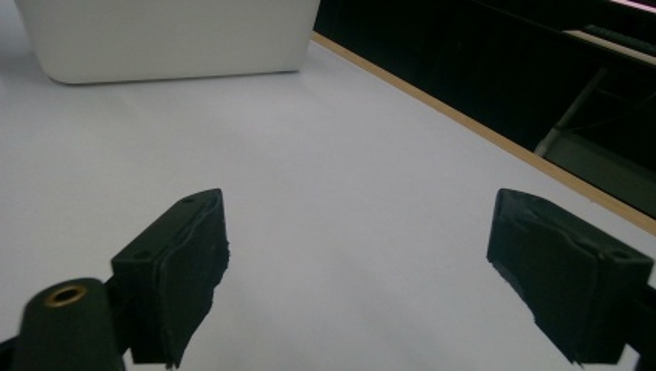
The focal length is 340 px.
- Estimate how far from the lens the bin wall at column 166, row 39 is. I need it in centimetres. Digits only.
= 30.1
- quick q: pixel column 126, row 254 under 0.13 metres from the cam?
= yes
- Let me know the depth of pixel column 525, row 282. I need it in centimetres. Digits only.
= 8.2
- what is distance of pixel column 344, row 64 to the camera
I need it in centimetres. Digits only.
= 50.2
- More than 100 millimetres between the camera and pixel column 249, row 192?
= yes
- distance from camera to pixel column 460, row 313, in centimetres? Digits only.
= 20.1
